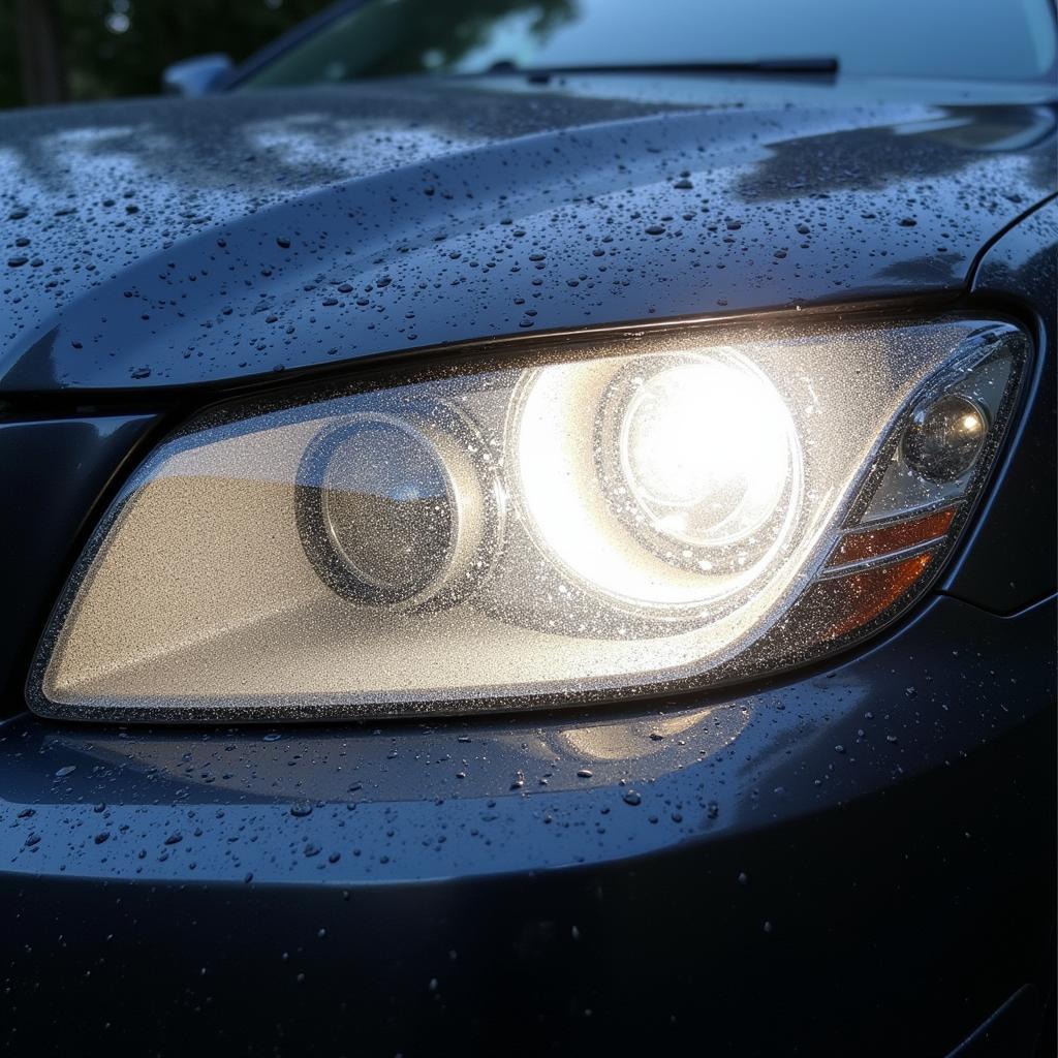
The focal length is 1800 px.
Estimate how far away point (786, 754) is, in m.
0.902
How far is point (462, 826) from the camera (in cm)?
87.3
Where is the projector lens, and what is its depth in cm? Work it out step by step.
Pixel: (396, 509)
Endpoints: (347, 421), (448, 602)
Apparent span = sqrt((448 - 347)**2 + (602 - 421)**2) = 207 px
Physical span ~ 11.3 cm
Depth = focal length * physical span / apparent span = 1800 * 11.3 / 207 = 98.3 cm
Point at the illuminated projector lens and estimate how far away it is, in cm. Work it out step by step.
Pixel: (699, 457)
Endpoints: (647, 360), (748, 559)
Apparent span = sqrt((748 - 647)**2 + (559 - 360)**2) = 223 px
Physical span ~ 12.1 cm
Depth = focal length * physical span / apparent span = 1800 * 12.1 / 223 = 97.7 cm
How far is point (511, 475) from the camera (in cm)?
97.5
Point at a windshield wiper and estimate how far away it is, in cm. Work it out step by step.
Pixel: (675, 67)
Endpoints: (472, 76), (837, 67)
Apparent span = sqrt((837 - 472)**2 + (76 - 67)**2) = 365 px
Physical span ~ 37.3 cm
Depth = focal length * physical span / apparent span = 1800 * 37.3 / 365 = 183.9 cm
